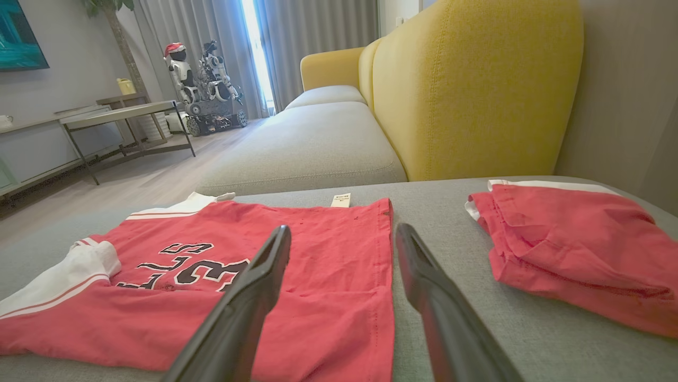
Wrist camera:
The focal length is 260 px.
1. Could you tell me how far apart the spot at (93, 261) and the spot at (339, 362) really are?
About 28.5 centimeters
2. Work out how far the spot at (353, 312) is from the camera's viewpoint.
About 19.6 centimeters
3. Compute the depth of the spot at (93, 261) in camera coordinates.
About 27.0 centimeters
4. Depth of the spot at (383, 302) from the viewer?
About 20.5 centimeters
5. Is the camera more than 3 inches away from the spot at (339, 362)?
Yes
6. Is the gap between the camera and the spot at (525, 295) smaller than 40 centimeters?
Yes
